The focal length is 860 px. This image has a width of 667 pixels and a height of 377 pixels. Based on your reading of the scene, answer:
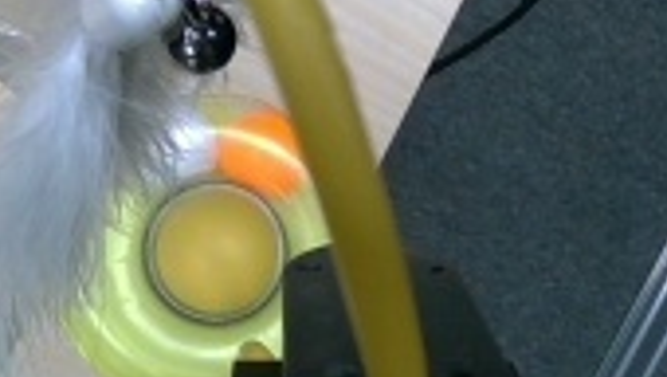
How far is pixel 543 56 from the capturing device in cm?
116.1

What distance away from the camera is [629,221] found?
120.0 cm

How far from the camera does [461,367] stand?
83 mm

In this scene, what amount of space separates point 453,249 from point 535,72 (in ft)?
0.843

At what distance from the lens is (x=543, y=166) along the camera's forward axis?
1168 mm

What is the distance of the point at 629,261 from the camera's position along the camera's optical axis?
1203 mm

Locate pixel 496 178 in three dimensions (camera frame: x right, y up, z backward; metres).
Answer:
(0.214, 0.011, -1.153)

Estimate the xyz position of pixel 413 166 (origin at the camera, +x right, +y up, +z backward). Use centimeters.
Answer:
(10.3, 2.6, -112.6)

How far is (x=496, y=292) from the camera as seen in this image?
1.160 meters

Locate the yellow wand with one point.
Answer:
(331,162)

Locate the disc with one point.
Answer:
(194, 280)

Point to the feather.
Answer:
(29, 214)

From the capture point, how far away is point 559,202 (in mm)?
1175

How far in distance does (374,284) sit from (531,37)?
1135mm

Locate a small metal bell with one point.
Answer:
(202,33)

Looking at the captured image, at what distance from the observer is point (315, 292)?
0.356ft
